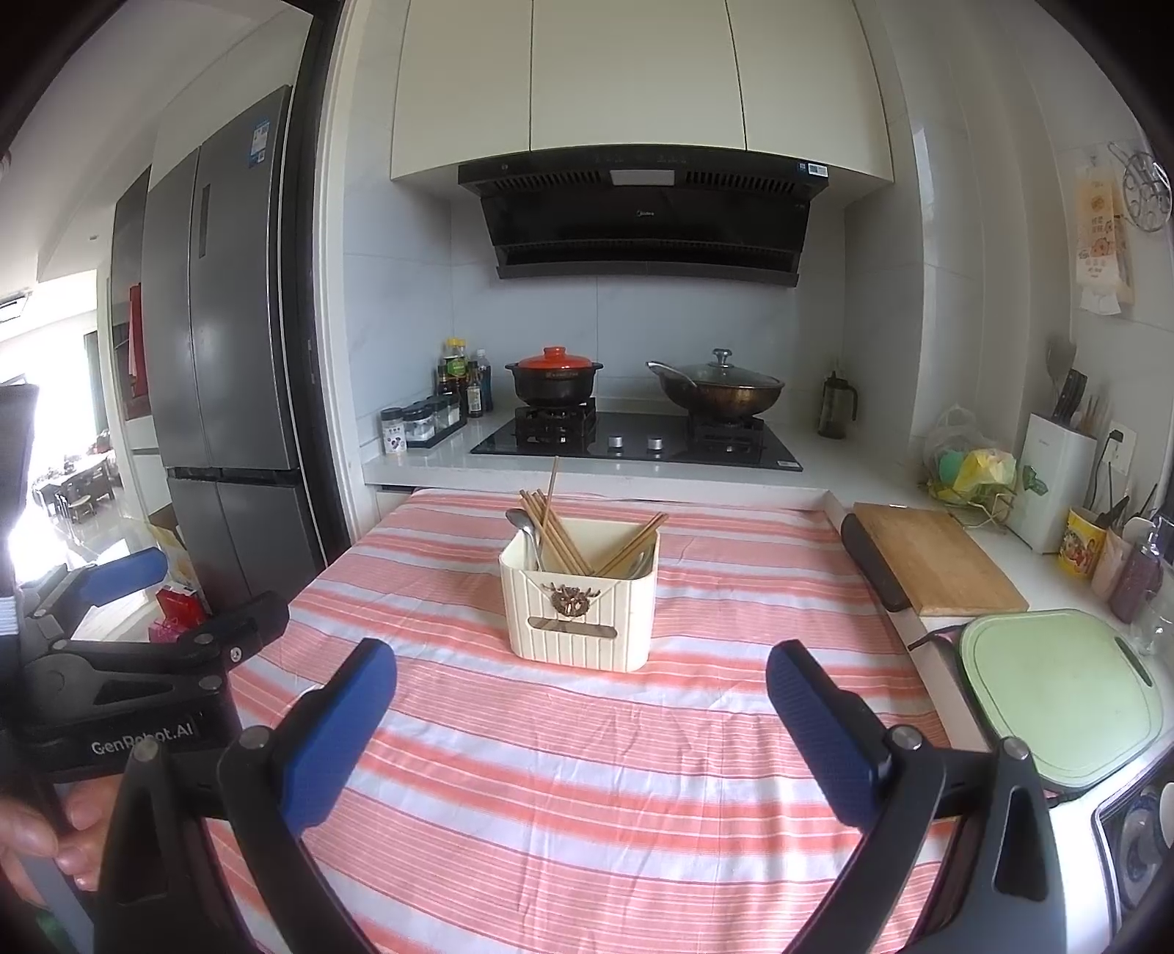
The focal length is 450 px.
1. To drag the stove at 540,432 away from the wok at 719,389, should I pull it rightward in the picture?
No.
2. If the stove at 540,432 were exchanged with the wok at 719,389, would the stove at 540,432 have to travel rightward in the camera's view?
Yes.
